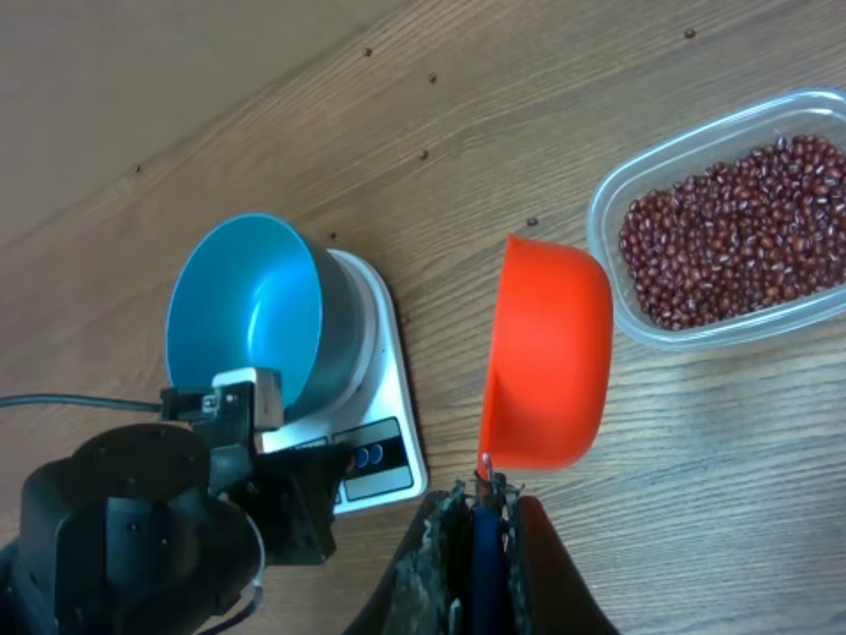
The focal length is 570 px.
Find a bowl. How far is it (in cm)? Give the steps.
Position in the image: (820, 112)
Endpoints: (717, 118), (792, 328)
Size in the image = √((792 - 717)² + (328 - 118)²) = 223 px
Real size ≈ 12.0 cm
Depth = focal length · real size / size in the image = 570 · 12.0 / 223 = 30.7 cm
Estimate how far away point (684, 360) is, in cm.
37.1
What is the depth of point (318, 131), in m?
0.555
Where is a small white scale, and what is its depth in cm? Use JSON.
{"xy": [367, 422], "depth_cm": 45.2}
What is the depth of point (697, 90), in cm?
39.4
